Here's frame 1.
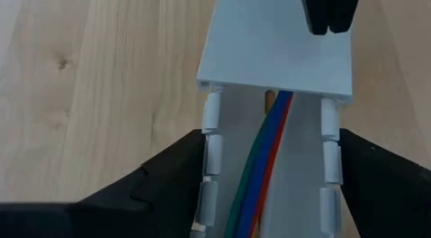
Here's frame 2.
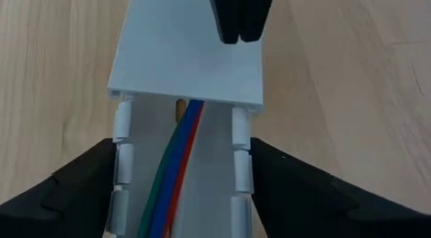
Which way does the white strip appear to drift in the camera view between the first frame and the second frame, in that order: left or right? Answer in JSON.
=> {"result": "left"}
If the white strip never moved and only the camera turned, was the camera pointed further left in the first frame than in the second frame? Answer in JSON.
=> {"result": "yes"}
